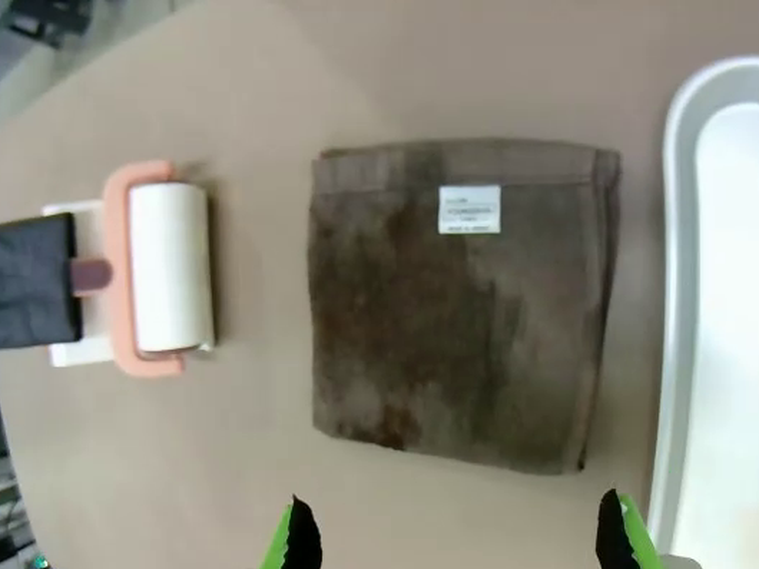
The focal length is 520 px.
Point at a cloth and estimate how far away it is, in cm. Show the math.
Pixel: (464, 301)
Opposite edges: (448, 458), (469, 139)
Apparent span = sqrt((469 - 448)**2 + (458 - 139)**2) = 320 px
True span ~ 16.5 cm
Distance = focal length * true span / apparent span = 520 * 16.5 / 320 = 26.8 cm
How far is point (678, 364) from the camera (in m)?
0.214
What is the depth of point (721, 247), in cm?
21.7
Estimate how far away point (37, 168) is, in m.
0.411
